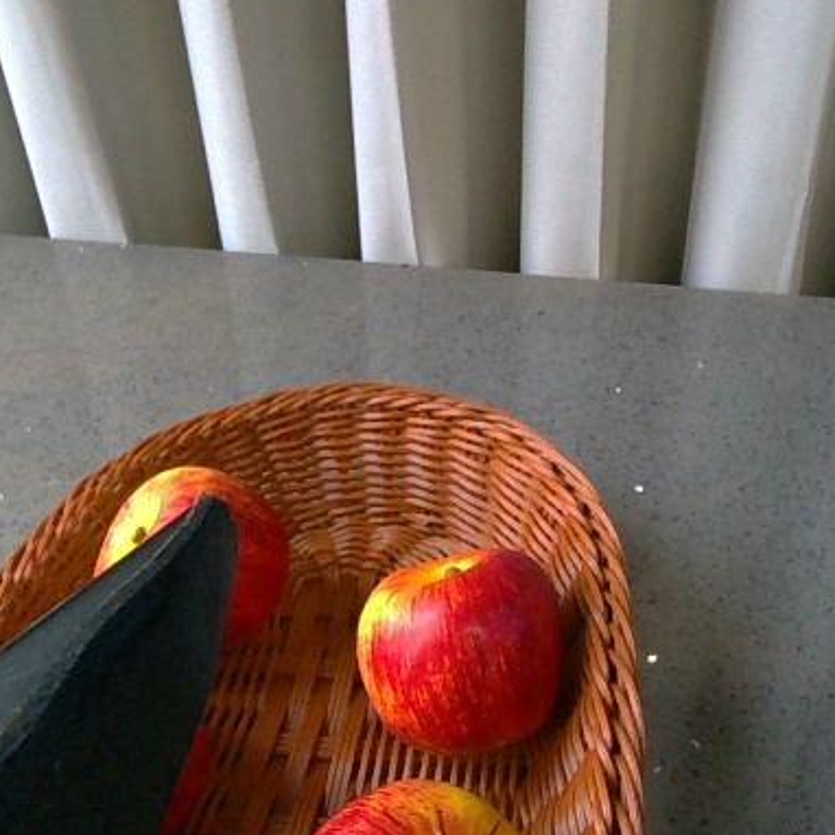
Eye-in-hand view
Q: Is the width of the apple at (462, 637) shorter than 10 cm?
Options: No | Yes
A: Yes
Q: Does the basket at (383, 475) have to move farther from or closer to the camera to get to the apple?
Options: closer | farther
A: closer
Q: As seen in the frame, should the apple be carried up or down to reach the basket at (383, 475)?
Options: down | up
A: up
